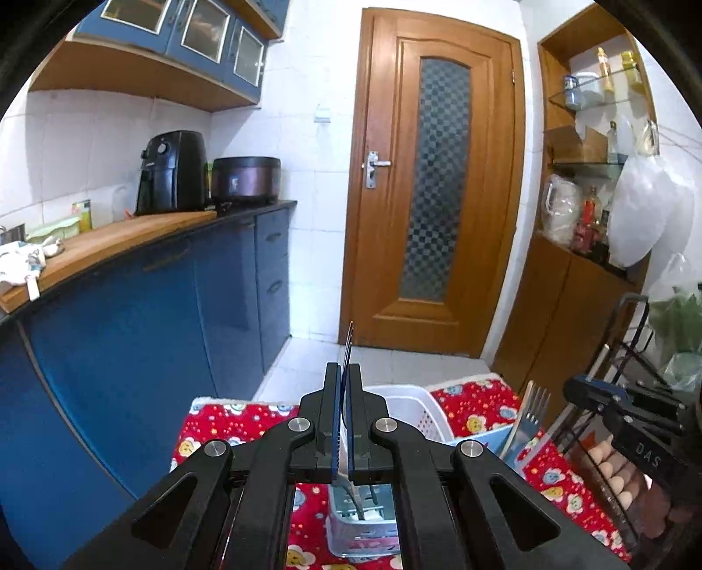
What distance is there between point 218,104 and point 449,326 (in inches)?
67.47

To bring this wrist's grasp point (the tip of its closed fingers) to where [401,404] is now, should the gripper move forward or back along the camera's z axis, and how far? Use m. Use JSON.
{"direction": "forward", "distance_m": 0.221}

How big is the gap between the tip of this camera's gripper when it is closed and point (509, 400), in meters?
0.441

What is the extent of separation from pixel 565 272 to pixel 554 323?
204mm

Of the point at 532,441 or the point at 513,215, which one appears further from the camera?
the point at 513,215

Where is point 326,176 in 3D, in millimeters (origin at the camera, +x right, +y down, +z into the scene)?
(-92, -600, 1218)

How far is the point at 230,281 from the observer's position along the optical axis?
82.4 cm

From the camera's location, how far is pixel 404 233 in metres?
1.266

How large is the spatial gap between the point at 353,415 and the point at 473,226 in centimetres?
135.0

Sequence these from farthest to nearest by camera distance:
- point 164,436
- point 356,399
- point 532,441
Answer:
point 164,436
point 532,441
point 356,399

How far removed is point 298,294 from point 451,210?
92.4 centimetres

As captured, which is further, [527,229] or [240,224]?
[527,229]

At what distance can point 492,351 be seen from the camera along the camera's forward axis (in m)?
1.417

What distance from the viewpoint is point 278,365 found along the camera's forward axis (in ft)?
4.469

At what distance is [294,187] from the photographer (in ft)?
4.122

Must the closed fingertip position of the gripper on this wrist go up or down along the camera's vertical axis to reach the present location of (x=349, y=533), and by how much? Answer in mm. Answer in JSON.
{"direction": "down", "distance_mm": 146}

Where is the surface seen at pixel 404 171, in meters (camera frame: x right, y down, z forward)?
(0.273, -0.602, 1.144)

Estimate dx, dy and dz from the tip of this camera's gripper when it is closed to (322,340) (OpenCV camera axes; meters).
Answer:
(-0.139, 0.202, 1.471)

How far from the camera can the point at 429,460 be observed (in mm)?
61

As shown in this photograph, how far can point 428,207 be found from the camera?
1.206m

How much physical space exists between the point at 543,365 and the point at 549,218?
2.081 feet

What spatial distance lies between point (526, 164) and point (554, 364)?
976 mm

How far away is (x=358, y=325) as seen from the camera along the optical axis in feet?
4.892

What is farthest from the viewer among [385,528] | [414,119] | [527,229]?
[527,229]

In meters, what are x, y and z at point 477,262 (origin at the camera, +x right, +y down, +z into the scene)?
(0.678, -0.197, 1.275)

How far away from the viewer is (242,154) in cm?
120.2

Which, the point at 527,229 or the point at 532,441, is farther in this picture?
the point at 527,229
